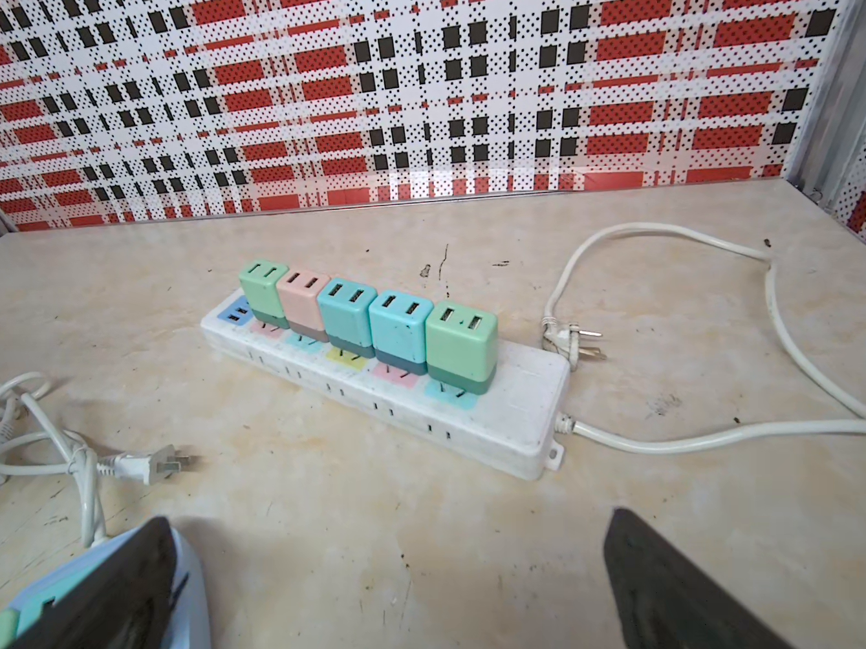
Right now, the mint green plug at pixel (x=460, y=329) is 0.173 metres from the gripper tips.
Relative to the jaws, the side-to-side position of the power strip at pixel (x=495, y=426) is 0.066 metres to the right.
Along where the gripper points, the separation between its tips and the power strip at pixel (x=495, y=426) is 0.137 metres.
